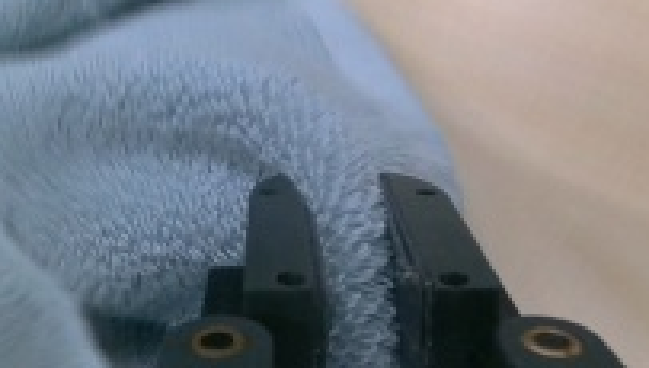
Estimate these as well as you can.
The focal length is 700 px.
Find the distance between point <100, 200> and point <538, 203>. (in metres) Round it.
0.12 m.

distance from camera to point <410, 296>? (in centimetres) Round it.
9 cm.

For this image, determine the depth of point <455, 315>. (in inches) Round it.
3 in.

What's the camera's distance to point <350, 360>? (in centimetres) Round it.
10 cm.

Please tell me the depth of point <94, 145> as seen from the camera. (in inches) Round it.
7 in.

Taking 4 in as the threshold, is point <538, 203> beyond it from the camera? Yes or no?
Yes.

